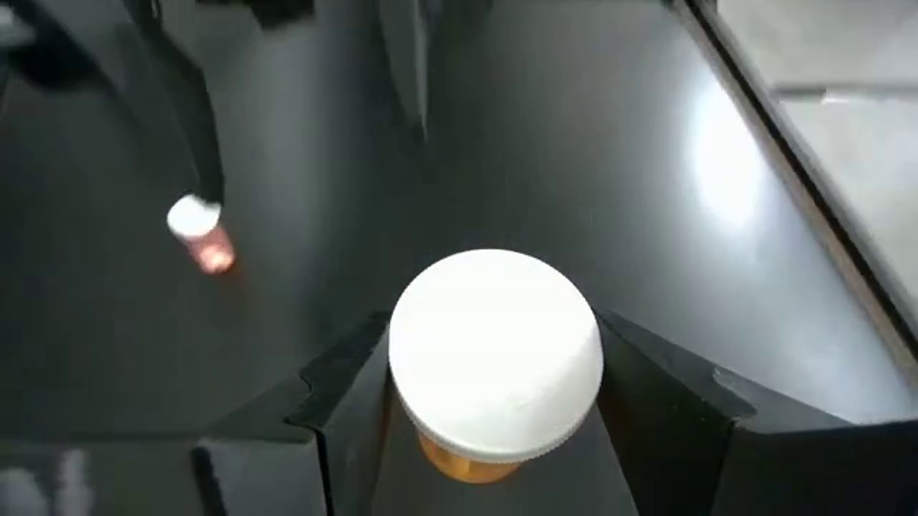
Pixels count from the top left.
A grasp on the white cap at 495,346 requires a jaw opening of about 1.7 in.
